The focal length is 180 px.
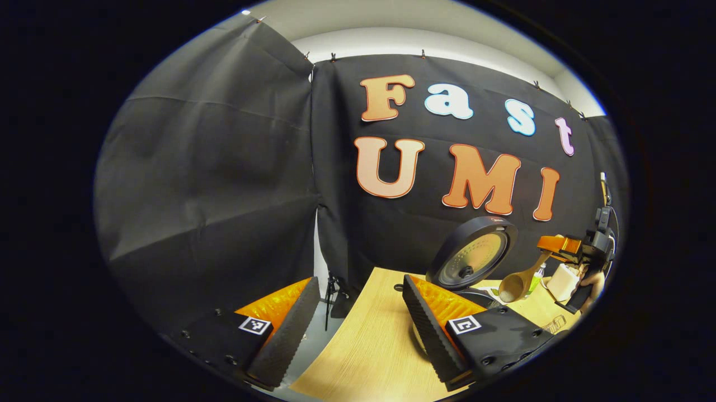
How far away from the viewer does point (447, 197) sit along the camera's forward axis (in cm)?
74.9

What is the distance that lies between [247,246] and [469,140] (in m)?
1.038

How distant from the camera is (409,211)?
0.846 metres

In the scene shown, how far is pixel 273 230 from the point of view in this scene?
2.185 ft

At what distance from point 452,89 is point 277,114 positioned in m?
0.858

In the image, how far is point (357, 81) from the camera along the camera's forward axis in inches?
31.36

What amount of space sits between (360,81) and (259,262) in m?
1.141

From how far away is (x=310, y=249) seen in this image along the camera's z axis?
1.008 m

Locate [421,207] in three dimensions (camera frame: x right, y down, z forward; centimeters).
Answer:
(30.0, 2.4, 81.5)

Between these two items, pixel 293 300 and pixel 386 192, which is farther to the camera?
pixel 386 192

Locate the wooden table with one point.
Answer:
[364, 346]

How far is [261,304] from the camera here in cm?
9.0

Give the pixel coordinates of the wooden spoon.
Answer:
[517, 282]

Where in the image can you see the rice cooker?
(472, 259)

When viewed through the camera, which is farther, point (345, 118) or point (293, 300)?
point (345, 118)

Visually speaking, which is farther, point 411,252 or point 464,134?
point 411,252

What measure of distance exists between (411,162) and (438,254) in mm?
554

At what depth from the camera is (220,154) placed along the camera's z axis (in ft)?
1.309

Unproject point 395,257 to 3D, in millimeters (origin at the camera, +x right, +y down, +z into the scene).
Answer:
(205, 342, 927)

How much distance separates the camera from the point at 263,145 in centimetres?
58.7
